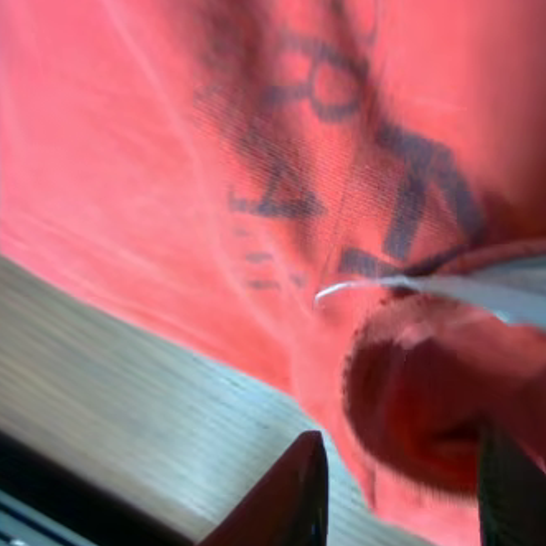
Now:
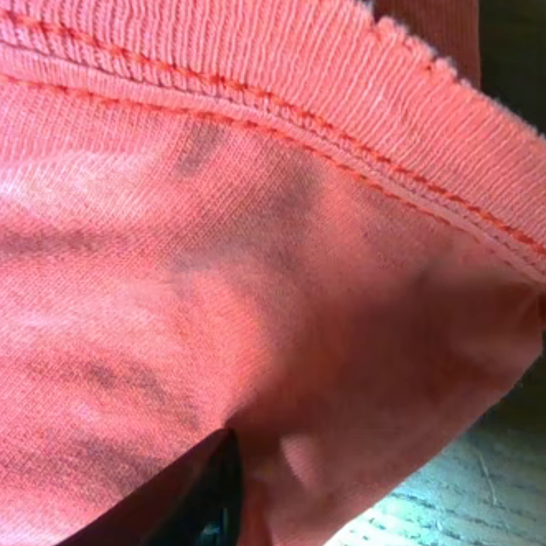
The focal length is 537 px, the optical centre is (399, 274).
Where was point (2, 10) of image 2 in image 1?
out of view
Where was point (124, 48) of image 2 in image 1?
out of view
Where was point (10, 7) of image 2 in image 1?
out of view
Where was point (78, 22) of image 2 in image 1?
out of view
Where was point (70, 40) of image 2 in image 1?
out of view
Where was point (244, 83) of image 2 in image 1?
out of view
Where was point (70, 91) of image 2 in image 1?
out of view
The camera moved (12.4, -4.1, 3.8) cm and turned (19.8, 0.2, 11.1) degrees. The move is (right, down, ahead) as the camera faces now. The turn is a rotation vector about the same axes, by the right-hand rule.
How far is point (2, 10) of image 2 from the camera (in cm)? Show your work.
In image 1: out of view, so can't triangulate
Depth ≈ 9.2 cm
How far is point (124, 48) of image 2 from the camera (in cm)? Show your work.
In image 1: out of view, so can't triangulate
Depth ≈ 9.2 cm
